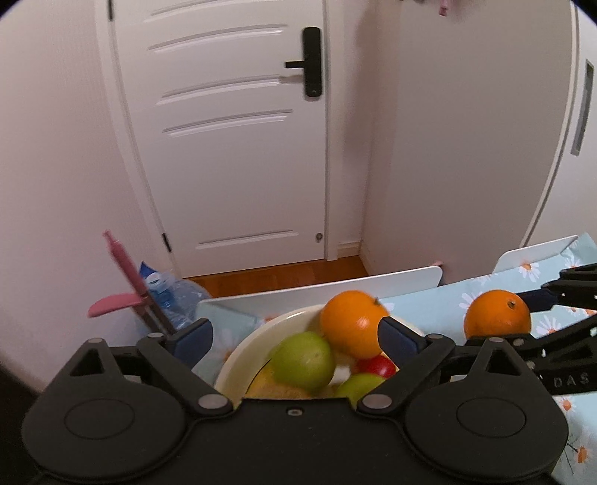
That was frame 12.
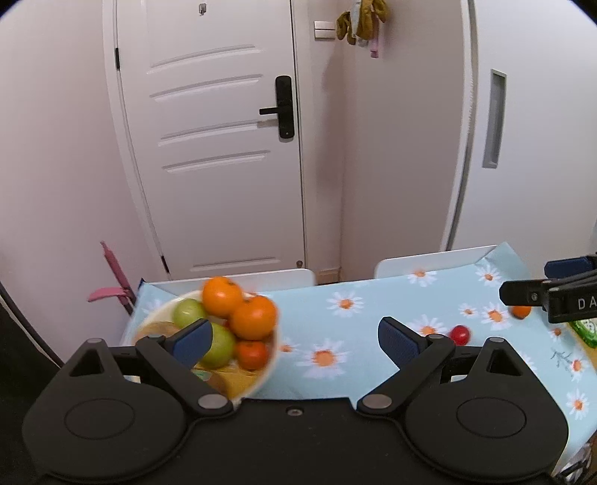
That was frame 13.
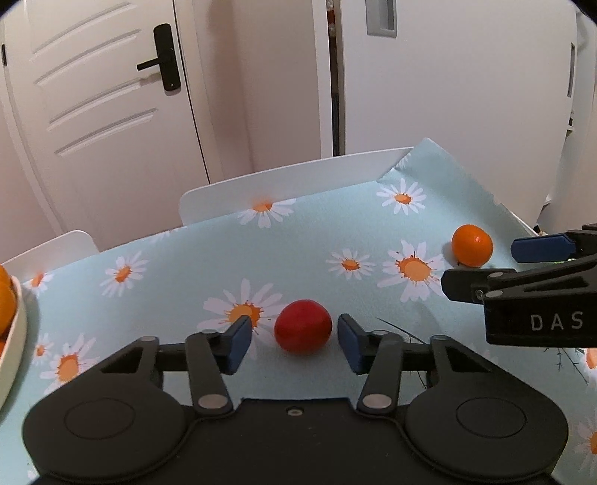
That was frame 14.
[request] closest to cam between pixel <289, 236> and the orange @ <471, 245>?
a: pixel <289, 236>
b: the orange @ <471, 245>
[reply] b
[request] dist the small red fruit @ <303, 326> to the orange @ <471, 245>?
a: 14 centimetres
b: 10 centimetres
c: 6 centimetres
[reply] a
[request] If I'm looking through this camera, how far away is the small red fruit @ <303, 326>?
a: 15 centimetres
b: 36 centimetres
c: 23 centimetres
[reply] a
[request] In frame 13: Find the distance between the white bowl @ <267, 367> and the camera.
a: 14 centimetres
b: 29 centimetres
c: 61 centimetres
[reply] b
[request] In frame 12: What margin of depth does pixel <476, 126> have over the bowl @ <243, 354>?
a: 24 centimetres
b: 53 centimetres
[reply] a
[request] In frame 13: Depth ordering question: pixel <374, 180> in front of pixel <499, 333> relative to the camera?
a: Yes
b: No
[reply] b
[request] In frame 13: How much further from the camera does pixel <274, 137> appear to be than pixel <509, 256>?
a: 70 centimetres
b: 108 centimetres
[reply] a
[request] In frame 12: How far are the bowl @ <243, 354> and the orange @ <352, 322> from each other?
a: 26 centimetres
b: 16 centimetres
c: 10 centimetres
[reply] c
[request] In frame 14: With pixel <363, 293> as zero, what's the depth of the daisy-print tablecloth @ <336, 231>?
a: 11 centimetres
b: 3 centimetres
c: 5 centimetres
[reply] c
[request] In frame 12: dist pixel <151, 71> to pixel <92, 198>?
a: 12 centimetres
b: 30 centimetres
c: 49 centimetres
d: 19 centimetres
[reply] c
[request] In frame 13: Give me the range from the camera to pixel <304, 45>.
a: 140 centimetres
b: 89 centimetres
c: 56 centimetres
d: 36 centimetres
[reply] b
